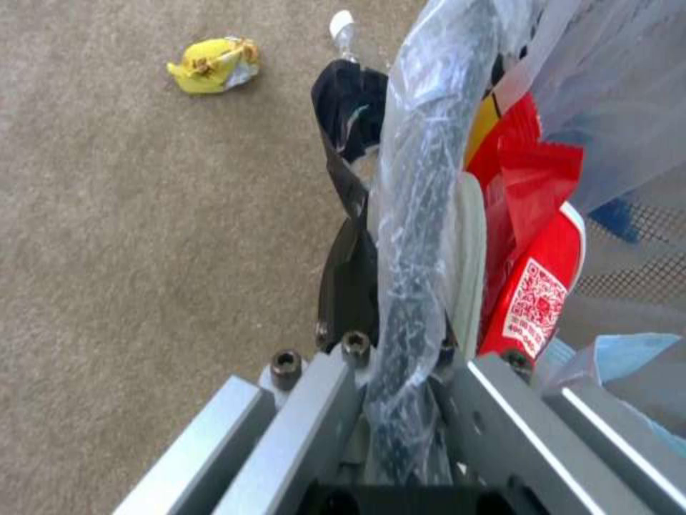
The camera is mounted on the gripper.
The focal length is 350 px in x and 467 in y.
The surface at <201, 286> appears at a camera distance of 13.5 inches.
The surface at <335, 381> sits 3.3 inches from the camera.
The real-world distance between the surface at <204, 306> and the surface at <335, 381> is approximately 11.3 inches.
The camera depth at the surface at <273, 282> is 14.0 inches.
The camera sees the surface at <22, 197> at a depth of 13.3 inches.
